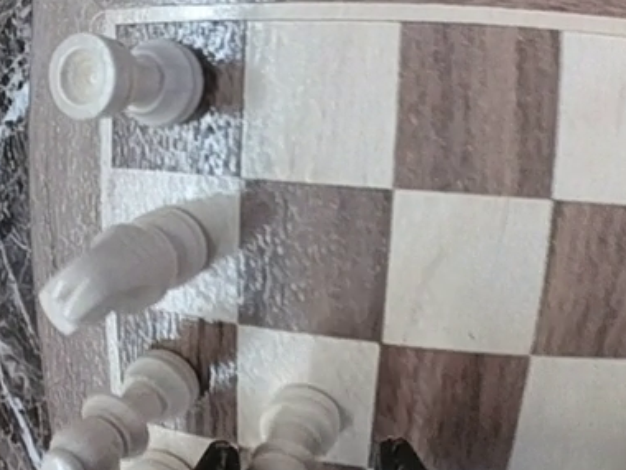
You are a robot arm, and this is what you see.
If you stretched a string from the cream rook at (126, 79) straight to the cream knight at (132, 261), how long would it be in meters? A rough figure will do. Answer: 0.03 m.
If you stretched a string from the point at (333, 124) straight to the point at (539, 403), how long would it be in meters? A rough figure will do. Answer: 0.07 m.
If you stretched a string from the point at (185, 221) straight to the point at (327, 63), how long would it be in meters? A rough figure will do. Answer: 0.04 m.
